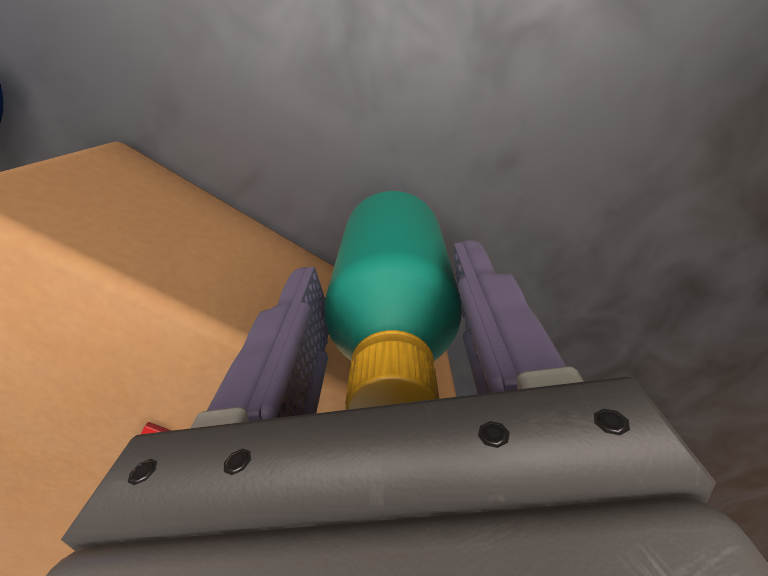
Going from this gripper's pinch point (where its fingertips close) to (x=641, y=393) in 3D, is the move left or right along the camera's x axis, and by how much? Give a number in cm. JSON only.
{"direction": "right", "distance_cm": 4.0}

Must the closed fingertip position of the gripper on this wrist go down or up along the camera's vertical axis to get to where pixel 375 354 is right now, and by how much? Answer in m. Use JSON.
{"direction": "down", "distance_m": 0.022}

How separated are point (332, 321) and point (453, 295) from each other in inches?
1.84

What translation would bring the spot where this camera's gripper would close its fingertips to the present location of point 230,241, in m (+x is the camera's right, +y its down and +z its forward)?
(-0.105, -0.029, 0.092)

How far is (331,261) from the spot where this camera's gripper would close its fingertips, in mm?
164

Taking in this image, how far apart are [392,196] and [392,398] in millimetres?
119

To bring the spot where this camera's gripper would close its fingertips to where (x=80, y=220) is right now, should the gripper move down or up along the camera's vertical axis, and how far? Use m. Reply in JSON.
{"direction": "up", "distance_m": 0.032}

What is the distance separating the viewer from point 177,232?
0.726ft

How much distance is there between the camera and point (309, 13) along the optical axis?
0.22 m

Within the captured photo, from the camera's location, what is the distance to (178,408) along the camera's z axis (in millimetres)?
215

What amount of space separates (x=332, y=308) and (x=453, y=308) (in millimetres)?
45

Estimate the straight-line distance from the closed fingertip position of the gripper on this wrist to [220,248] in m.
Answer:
0.14

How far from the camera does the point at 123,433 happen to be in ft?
0.75

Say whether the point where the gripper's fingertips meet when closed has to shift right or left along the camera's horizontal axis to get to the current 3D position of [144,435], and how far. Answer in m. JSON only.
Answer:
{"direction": "left", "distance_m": 0.049}

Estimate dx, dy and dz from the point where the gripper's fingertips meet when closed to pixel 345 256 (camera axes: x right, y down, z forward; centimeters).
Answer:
(-1.8, -1.1, -0.4)

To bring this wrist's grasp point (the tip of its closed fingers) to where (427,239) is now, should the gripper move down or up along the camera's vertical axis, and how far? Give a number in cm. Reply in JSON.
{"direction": "up", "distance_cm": 1.9}

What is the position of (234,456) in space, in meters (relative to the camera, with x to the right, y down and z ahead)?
(-0.026, 0.029, 0.063)

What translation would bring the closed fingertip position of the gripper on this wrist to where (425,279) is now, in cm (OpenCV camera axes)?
(1.3, -0.1, -2.3)

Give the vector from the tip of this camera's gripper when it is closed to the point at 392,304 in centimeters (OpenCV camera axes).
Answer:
(0.1, 0.7, -2.9)

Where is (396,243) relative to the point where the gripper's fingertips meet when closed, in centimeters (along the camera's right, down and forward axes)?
(0.3, -1.5, -1.2)
